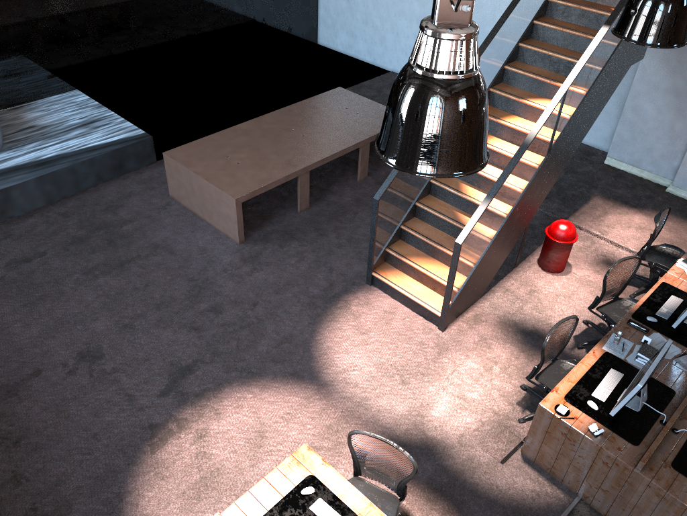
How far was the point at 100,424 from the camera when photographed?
5.74m

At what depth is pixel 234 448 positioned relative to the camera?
220 inches

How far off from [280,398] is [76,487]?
198 centimetres

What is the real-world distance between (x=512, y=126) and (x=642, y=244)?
290 cm

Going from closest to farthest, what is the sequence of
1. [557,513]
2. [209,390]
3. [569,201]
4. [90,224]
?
[557,513]
[209,390]
[90,224]
[569,201]

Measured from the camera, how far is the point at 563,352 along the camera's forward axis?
265 inches

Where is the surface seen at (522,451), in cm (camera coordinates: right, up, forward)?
(171, -183, 566)

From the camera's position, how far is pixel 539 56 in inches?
292

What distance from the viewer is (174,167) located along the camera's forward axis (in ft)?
27.5

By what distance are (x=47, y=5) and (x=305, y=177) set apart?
5349mm

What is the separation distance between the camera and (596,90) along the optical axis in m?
7.02

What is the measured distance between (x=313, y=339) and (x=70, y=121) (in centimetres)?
596

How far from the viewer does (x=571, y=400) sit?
5272mm

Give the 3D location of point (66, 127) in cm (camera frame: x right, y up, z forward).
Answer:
(-442, 207, 950)

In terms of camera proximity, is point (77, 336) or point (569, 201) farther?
point (569, 201)

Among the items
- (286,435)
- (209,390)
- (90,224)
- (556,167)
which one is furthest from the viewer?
(90,224)

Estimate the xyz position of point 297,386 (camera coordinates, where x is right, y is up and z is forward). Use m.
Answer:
(-0.48, -1.34, 6.20)

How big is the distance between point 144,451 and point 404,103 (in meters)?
4.65

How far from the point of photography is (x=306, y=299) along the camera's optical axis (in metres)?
7.25

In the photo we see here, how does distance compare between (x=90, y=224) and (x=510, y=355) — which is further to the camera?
(x=90, y=224)

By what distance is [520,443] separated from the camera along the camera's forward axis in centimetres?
575

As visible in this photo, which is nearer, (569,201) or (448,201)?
(448,201)

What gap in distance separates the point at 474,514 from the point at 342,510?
1452 mm
